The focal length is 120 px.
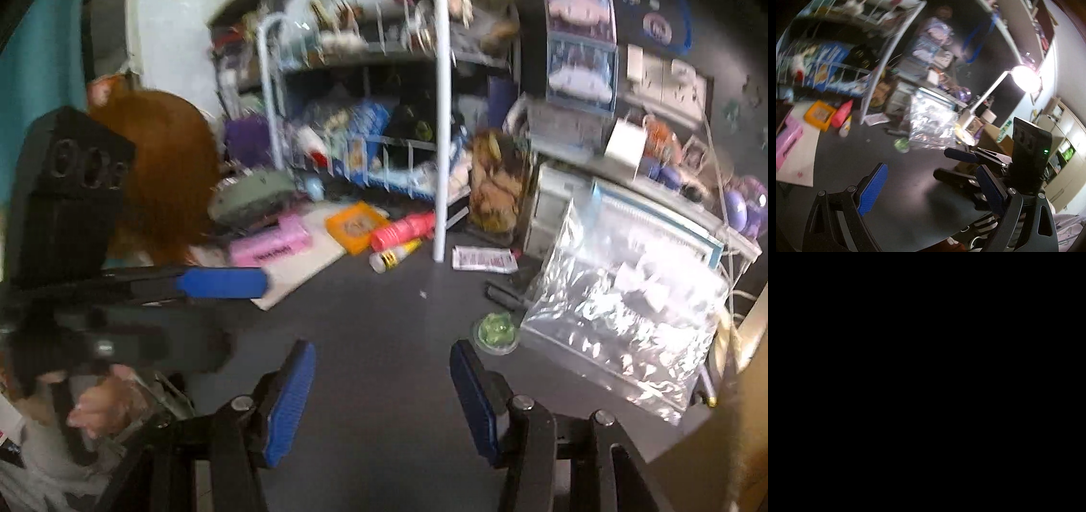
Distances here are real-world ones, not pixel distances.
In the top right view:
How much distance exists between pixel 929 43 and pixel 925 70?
0.334ft

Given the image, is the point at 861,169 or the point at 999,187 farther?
the point at 861,169

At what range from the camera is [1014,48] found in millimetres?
325

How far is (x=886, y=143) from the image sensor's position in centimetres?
29.9

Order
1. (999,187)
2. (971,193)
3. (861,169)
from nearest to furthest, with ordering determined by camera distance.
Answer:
(999,187) → (971,193) → (861,169)

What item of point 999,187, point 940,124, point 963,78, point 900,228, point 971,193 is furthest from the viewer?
point 963,78

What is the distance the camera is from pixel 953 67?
55.8 centimetres

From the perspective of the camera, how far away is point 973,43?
0.486m

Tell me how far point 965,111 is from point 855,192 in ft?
2.026

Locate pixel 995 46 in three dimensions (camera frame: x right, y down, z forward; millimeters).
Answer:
(332, -434, 421)

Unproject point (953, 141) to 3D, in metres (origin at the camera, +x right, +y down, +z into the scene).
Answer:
(0.090, 0.038, 0.471)

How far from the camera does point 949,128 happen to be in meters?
0.464

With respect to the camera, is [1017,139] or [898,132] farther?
[898,132]

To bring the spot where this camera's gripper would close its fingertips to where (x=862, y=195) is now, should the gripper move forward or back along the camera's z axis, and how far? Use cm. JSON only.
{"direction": "back", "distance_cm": 6.7}

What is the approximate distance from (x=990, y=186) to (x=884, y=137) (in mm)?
290

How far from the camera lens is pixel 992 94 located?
726 mm

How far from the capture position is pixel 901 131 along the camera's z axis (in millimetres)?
362

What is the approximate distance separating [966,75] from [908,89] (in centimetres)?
41.2

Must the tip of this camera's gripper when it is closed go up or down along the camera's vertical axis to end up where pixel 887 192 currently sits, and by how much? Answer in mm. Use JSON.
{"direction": "down", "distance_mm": 79}

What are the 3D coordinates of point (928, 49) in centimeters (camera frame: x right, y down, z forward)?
(-0.6, -27.5, 33.0)

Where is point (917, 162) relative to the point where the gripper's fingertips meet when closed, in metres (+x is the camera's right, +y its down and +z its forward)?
(-0.034, 0.045, 0.179)

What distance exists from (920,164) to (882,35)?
1.524 ft

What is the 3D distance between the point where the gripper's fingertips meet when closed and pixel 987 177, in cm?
6.4

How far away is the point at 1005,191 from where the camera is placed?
6.8 cm

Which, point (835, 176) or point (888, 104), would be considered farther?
point (888, 104)

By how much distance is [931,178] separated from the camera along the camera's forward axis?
0.288 metres

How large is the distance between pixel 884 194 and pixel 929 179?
0.414 feet
